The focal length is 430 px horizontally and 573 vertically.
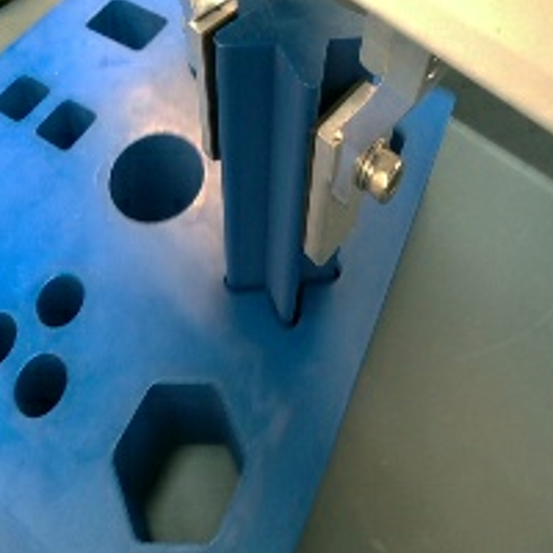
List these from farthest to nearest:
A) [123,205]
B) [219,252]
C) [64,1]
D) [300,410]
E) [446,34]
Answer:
[64,1] > [123,205] > [219,252] > [300,410] > [446,34]

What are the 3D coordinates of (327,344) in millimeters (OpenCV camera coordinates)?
(19, 19, 161)

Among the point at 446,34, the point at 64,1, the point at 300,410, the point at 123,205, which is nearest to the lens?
the point at 446,34

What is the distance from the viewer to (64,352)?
155 millimetres

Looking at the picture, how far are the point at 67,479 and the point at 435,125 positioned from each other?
0.197 metres

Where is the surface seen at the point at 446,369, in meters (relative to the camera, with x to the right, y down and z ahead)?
(0.083, 0.034, 0.214)

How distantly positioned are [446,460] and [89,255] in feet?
0.550

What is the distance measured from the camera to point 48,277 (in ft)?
0.551

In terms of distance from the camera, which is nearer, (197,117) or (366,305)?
(366,305)

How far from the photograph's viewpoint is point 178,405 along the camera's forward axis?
16.3 cm

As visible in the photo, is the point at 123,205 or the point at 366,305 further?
the point at 123,205

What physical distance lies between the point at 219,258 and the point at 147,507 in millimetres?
85

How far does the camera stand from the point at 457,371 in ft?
0.703

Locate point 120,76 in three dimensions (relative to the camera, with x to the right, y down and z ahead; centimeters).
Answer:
(-8.3, -8.0, 22.4)

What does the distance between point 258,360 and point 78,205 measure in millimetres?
97

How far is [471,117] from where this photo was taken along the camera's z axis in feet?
0.935

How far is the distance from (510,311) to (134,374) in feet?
0.623

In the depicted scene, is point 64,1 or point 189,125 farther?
point 64,1

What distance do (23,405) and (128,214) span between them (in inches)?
3.45

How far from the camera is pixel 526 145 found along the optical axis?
0.888ft

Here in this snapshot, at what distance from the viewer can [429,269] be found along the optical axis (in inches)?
9.44

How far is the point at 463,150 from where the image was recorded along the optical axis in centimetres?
28.1

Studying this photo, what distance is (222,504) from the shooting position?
0.596ft
